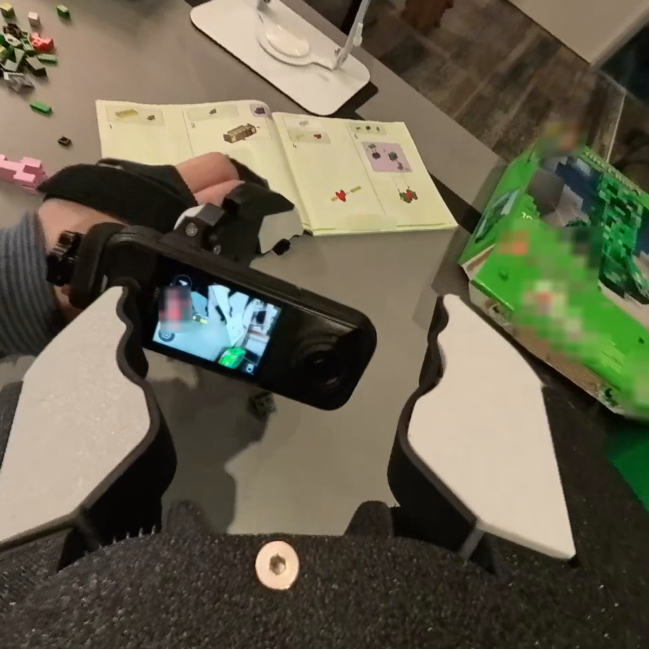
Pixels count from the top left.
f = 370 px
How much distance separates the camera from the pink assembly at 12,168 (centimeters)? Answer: Maybe 26.3 centimeters.
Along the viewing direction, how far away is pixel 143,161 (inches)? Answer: Approximately 13.1 inches.
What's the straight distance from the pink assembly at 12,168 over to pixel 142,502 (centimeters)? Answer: Roughly 33.3 centimeters.
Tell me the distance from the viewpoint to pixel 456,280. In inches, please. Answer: Around 17.4 inches.
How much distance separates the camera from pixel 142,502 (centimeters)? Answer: Roughly 6.7 centimeters from the viewpoint.
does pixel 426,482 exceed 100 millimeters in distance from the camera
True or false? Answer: false
